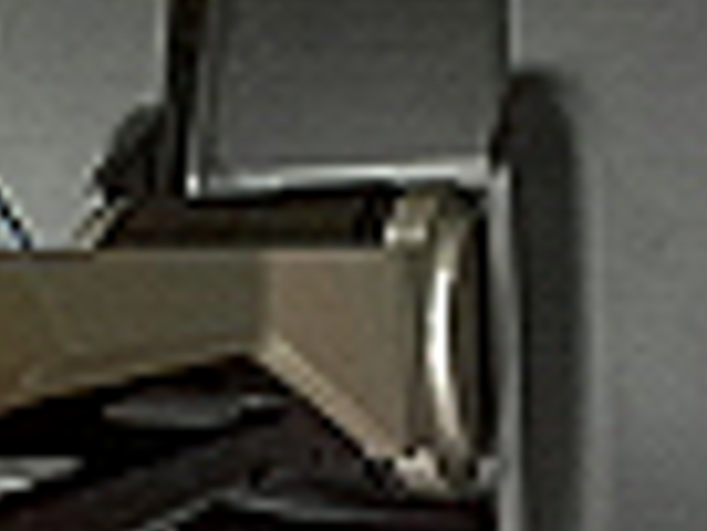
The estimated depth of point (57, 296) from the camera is 213 mm.
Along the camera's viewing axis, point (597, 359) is 398 mm out.
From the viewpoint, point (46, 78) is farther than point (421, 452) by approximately 189 mm.
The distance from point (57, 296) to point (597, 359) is 251 mm.
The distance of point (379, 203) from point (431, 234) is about 28 mm.
